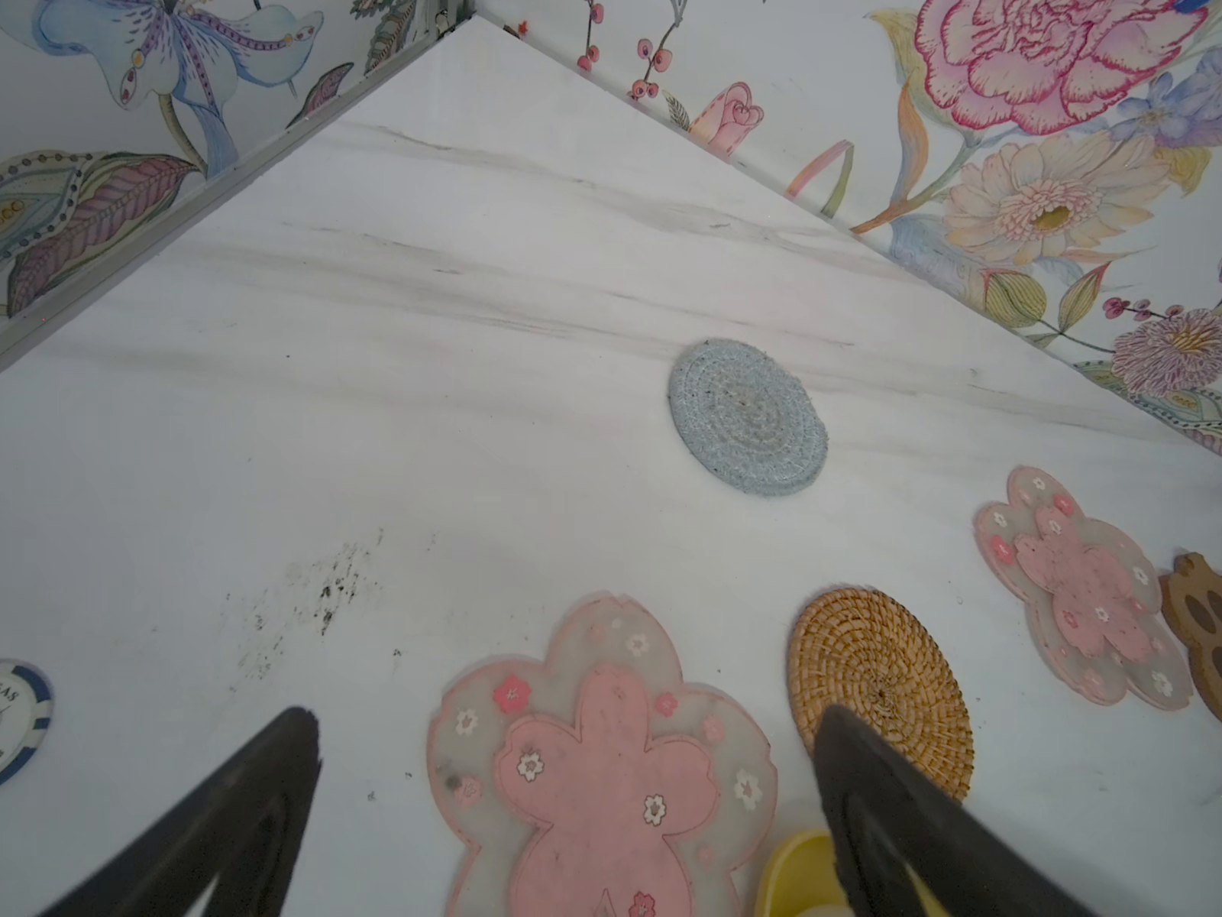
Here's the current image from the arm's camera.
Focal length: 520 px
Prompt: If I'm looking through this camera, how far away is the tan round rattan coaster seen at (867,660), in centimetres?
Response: Approx. 27 cm

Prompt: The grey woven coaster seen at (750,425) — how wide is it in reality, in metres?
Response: Approx. 0.11 m

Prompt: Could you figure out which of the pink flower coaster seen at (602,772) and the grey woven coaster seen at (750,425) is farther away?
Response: The grey woven coaster

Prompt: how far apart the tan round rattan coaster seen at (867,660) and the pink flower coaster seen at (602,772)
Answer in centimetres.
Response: Approx. 16 cm

